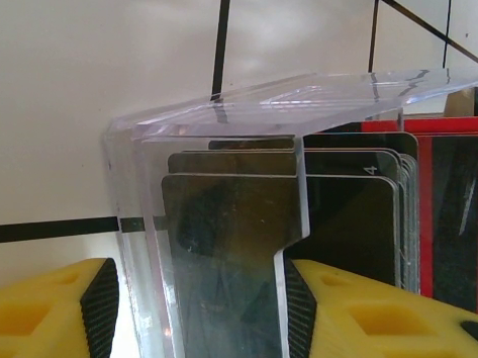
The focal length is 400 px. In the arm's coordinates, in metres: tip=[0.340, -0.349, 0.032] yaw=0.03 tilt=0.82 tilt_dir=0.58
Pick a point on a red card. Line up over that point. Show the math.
Red card: pixel (468, 210)
Spot straight below the gripper: (199, 277)
Gap right in the image ≈ 0.065 m
Gap up in the image ≈ 0.011 m
Image right, in the arm's axes = (cos(yaw), sin(yaw)) = (cos(0.03), sin(0.03)) = (1.000, 0.030)
Image up, in the arm's axes = (-sin(yaw), cos(yaw)) = (-0.030, 1.000)
Move = gap right × image right + gap up × image up = 0.065 × (1.000, 0.030) + 0.011 × (-0.030, 1.000) = (0.065, 0.013) m
Goal = tip + move = (0.340, -0.349) + (0.065, 0.013) = (0.405, -0.336) m
Length of the move = √(0.065² + 0.013²) = 0.066 m
Lined up before moving (within 0.02 m)? 0.066 ≥ 0.02, so no
